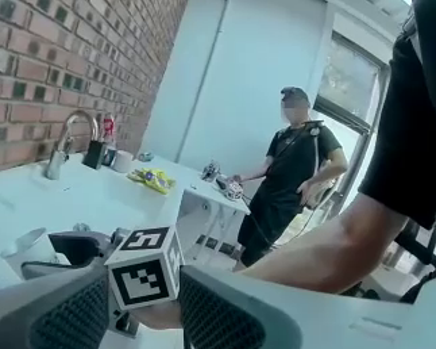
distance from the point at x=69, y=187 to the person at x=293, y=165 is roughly 124.5 cm
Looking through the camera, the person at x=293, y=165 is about 133.8 cm away.
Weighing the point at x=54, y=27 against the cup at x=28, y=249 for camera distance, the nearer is the cup at x=28, y=249.
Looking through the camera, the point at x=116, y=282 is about 17.7 cm away.
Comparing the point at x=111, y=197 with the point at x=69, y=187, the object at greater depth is the point at x=111, y=197.
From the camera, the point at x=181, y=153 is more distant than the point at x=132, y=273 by 172.7 cm.
